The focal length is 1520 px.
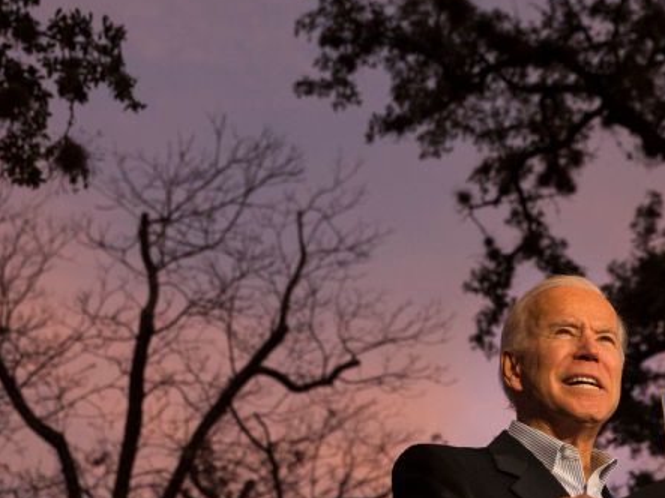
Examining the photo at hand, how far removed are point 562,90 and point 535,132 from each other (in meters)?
0.59

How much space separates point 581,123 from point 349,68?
9.17 feet

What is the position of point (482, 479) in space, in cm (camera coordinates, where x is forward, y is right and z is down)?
(248, 25, 38)

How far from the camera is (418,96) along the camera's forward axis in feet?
57.8

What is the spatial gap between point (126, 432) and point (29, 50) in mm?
8852

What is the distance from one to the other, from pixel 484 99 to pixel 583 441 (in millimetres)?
15439

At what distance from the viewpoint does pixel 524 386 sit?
2612 mm

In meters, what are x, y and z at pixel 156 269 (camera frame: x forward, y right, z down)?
(19.12, -2.21, 0.26)

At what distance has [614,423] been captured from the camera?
53.8ft

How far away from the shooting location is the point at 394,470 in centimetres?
256

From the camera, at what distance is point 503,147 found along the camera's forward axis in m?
17.9

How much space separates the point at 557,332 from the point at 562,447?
0.20m

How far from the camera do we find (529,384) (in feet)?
8.52

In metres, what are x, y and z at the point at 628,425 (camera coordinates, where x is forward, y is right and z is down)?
(16.21, 3.17, 1.89)

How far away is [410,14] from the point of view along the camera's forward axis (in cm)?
1761

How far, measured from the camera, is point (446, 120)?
58.3 ft

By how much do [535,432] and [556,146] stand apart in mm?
15561

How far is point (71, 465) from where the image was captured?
1808 centimetres
